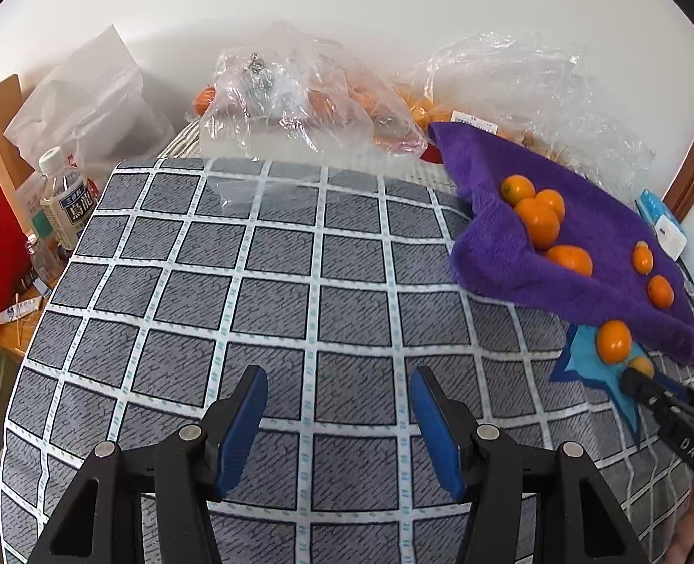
### Tell me the distance from the viewpoint to pixel (x=508, y=238). Measure in meters. Leave out the unit.
0.152

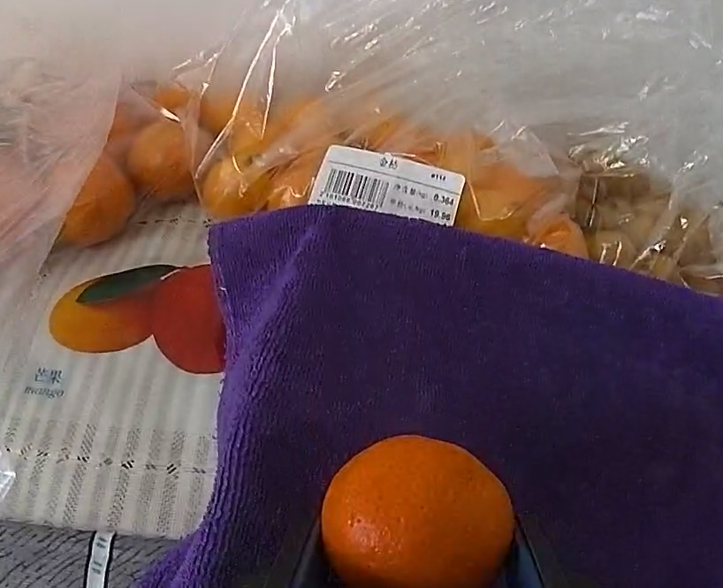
### Tell me the distance from the viewpoint to pixel (x=285, y=232). Measure in meters. Leave out the unit.
0.178

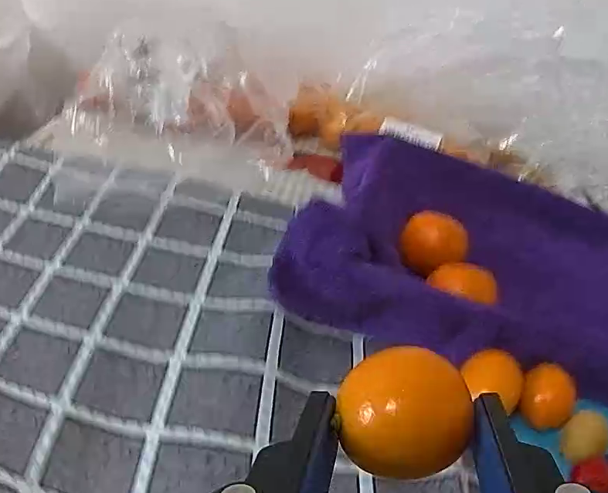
### Tell me the distance from the viewpoint to pixel (x=75, y=220). Measure in meters. Leave out the unit.
0.265

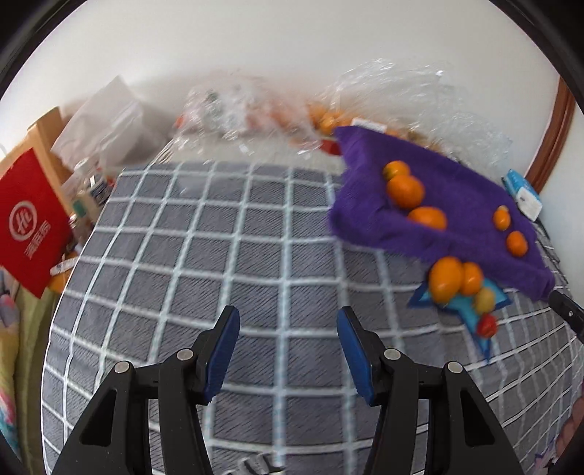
### Tell me the distance from the viewpoint to pixel (x=272, y=321). Measure in meters. Leave out the unit.
0.146

